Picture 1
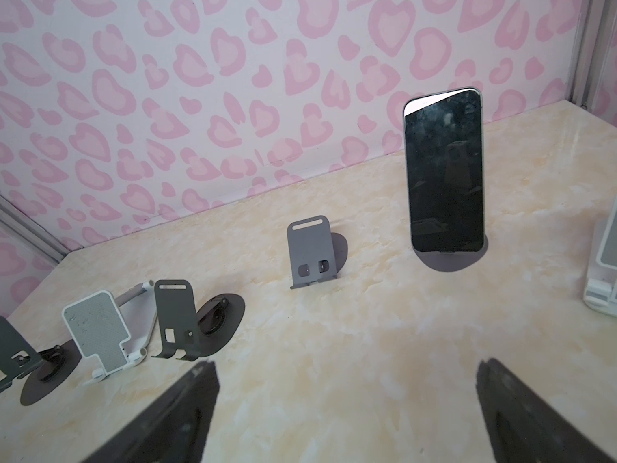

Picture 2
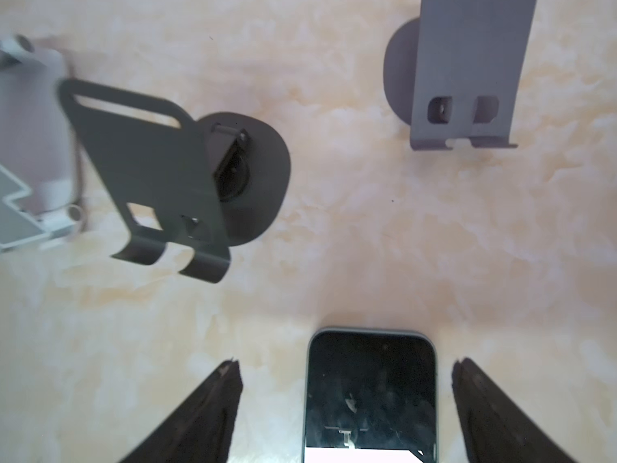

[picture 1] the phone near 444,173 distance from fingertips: 22 cm
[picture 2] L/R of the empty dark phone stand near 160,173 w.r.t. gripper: Left
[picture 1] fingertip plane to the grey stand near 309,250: 24 cm
